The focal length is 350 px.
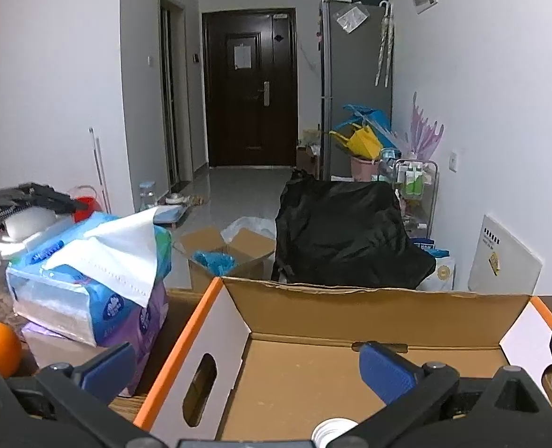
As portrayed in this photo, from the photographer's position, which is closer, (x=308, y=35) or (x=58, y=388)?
(x=58, y=388)

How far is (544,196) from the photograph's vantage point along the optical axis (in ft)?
2.776

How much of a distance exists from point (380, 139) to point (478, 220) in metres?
1.151

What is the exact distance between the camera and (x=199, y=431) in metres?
0.206

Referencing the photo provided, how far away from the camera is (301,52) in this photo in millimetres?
4030

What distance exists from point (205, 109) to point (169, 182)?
1.491 metres

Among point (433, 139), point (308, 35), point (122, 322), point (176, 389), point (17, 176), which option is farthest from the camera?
point (308, 35)

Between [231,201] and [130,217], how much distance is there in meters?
2.938

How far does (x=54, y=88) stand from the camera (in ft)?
7.050

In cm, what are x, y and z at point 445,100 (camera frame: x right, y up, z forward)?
(88.0, 65.3, 159.9)

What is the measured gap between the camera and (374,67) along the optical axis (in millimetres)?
2512

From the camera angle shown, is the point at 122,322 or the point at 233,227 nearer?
the point at 122,322

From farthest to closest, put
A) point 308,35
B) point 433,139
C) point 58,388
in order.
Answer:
point 308,35
point 433,139
point 58,388

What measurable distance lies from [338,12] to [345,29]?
0.489 feet

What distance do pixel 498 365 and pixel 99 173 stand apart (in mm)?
2667

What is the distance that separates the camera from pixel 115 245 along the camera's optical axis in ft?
0.905

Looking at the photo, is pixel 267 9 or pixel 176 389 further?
pixel 267 9

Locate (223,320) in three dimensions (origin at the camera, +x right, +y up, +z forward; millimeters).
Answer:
(-45, -83, 295)

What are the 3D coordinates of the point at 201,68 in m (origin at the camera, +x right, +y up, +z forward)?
(-0.905, 1.999, 4.125)

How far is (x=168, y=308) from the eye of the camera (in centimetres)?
38.7

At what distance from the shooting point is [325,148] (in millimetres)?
2815

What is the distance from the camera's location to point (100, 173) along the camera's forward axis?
2396mm

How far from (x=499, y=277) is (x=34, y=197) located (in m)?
1.324
